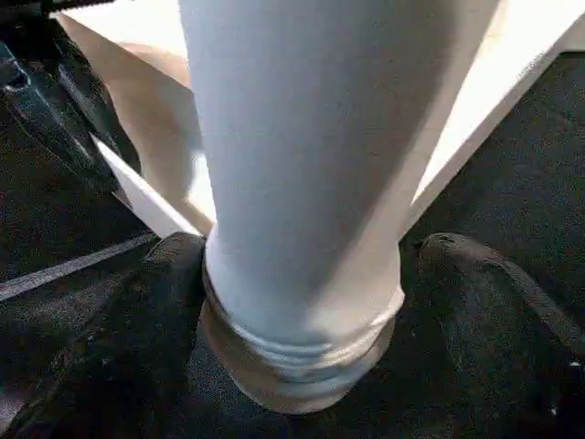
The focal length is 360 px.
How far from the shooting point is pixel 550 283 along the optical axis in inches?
6.39

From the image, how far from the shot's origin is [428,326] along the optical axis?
0.475ft

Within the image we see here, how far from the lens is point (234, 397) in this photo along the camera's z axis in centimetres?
12.5

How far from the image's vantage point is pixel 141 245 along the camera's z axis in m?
0.158

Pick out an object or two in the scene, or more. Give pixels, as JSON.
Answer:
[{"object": "near-corner leg", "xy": [302, 183]}]

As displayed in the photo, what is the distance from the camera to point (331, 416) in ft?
0.402
